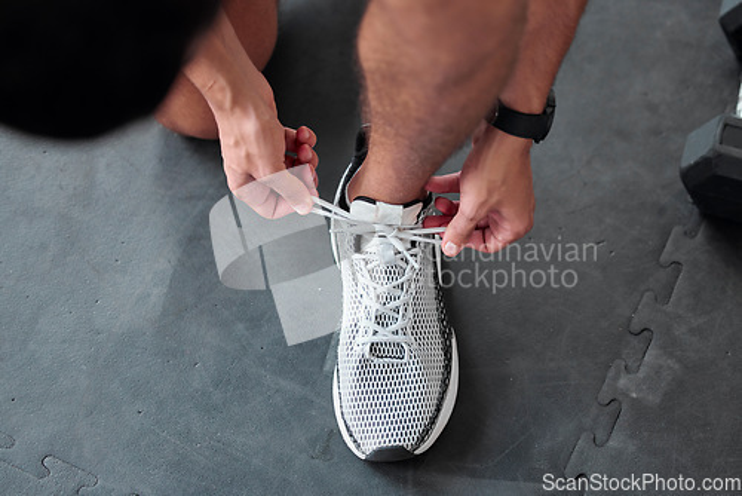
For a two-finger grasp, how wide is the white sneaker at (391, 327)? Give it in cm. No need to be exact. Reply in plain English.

The white sneaker at (391, 327) measures 9 centimetres across.

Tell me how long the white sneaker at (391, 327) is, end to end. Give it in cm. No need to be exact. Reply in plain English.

The maximum extent of the white sneaker at (391, 327) is roughly 29 centimetres.

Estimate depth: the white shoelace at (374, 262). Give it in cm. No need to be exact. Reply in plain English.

From the viewpoint of this photo, the white shoelace at (374, 262) is 84 centimetres away.

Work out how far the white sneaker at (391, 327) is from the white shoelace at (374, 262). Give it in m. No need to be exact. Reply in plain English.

The direct distance between the white sneaker at (391, 327) and the white shoelace at (374, 262) works out to 0.06 metres.

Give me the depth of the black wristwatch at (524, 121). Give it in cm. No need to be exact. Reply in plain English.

The range from the camera to the black wristwatch at (524, 121) is 73 centimetres.

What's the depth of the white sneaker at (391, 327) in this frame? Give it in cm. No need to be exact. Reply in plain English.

The white sneaker at (391, 327) sits 84 centimetres from the camera.

